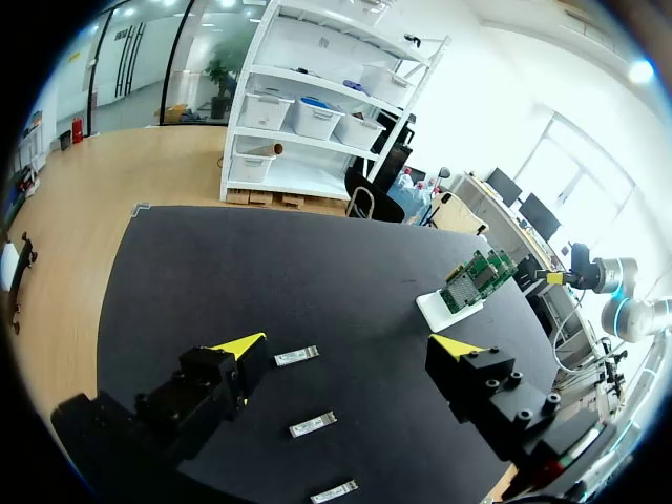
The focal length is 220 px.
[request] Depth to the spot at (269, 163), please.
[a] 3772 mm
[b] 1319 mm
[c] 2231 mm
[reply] b
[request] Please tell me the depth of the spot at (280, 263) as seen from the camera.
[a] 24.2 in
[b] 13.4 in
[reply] b
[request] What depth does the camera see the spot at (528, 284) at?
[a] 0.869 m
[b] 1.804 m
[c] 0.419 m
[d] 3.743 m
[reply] b
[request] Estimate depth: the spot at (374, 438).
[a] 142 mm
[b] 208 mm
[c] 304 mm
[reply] b
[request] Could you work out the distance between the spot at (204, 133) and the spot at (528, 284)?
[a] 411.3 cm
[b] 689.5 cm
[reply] a
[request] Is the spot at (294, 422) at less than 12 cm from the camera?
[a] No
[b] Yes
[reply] a
